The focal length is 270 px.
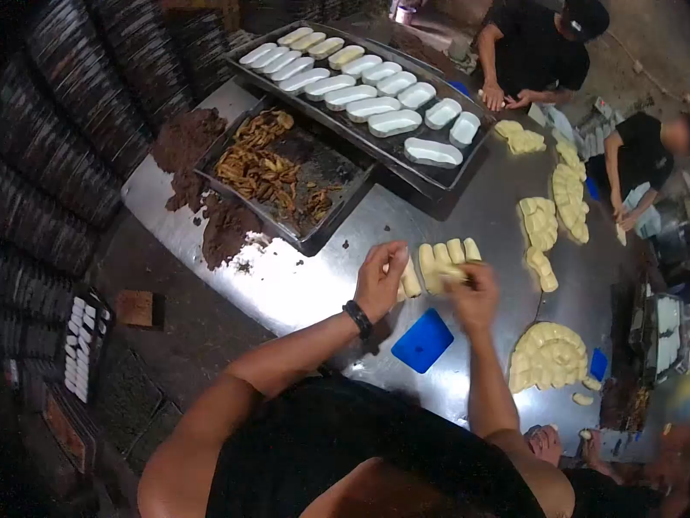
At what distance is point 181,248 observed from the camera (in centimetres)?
53.8

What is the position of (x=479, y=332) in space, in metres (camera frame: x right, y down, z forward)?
(0.199, 0.111, 0.350)

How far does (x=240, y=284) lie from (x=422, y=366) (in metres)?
0.42

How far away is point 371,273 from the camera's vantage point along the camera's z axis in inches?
14.88

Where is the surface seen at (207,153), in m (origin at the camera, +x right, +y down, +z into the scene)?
(-0.347, -0.259, 0.561)

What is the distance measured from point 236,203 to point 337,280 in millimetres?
285

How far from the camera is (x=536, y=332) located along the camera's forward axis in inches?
21.13

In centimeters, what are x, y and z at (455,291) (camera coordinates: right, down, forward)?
(16.4, 4.9, 37.0)

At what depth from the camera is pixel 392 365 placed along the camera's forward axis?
508 mm

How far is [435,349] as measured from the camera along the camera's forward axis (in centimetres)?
51.5

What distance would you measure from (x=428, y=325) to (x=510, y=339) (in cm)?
23.8

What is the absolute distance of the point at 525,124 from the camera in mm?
712

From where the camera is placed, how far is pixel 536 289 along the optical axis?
58.8 centimetres

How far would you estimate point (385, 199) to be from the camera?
24.42 inches

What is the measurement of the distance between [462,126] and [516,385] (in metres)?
0.69

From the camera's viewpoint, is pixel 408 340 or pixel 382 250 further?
pixel 408 340

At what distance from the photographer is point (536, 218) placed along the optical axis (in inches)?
24.20

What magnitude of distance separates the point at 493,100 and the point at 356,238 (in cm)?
77.1

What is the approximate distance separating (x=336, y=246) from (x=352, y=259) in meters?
0.04
